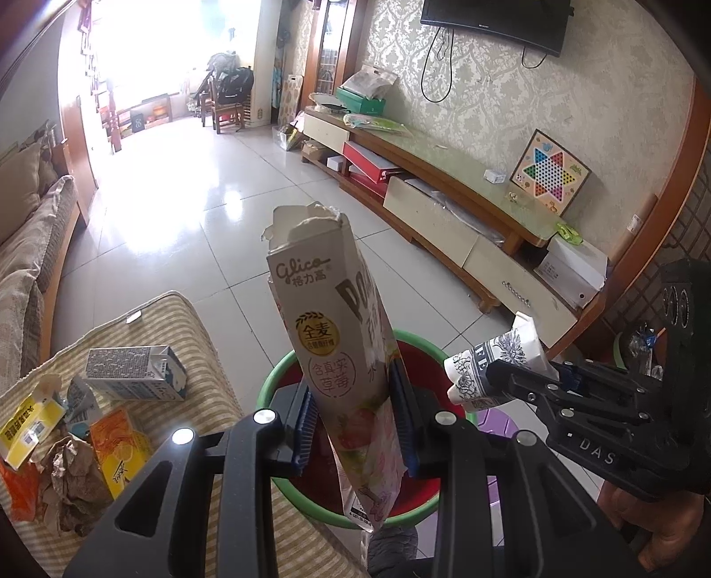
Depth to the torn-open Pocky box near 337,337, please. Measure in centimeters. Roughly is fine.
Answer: approximately 8 centimeters
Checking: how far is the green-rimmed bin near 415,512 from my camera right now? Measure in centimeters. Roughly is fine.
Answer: approximately 20 centimeters
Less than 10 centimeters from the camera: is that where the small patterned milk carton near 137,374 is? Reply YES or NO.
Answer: NO
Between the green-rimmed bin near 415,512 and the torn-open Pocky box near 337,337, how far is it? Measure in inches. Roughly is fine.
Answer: approximately 9 inches
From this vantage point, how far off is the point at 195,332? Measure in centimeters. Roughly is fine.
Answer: approximately 30 centimeters
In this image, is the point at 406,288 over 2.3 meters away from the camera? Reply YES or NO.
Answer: NO
